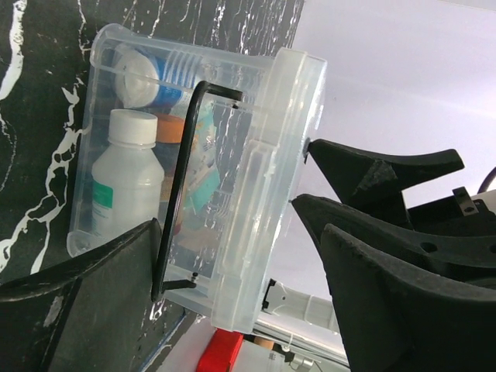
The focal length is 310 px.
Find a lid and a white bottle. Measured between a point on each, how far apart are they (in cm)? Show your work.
Lid: pixel (132, 127), depth: about 18.4 cm
White bottle: pixel (128, 172), depth: about 18.9 cm
Difference across the image: about 2.7 cm
Depth difference = 18.9 - 18.4 = 0.5 cm
Total distance = sqrt(difference across the image^2 + depth difference^2) = sqrt(2.7^2 + 0.5^2) = 2.7 cm
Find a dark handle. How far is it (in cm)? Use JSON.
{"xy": [159, 287], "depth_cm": 13.6}
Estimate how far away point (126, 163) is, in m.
0.188
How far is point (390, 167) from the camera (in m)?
0.246
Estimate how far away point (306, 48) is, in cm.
85.9
